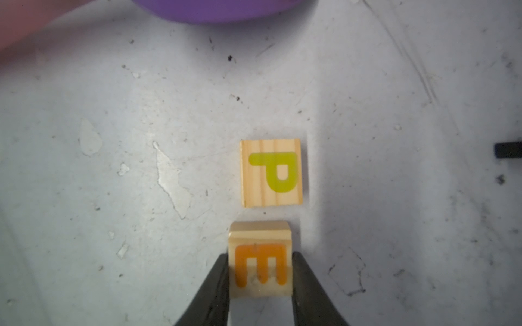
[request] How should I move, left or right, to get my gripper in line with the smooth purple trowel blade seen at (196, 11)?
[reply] Left.
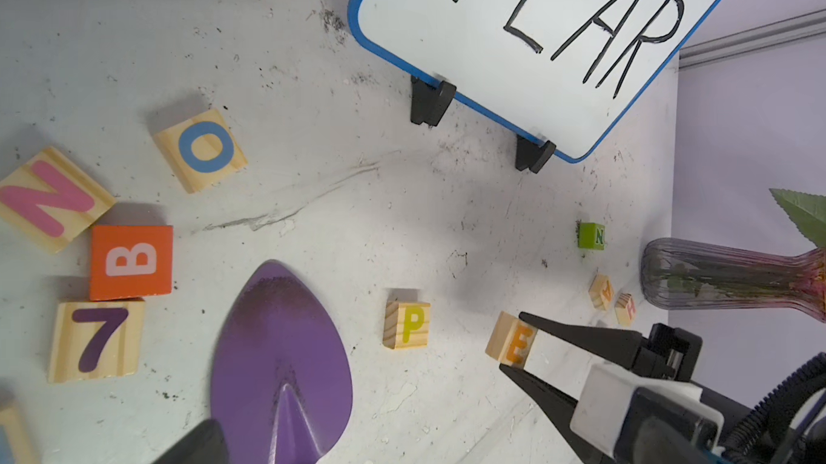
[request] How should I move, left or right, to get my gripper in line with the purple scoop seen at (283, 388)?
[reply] Left.
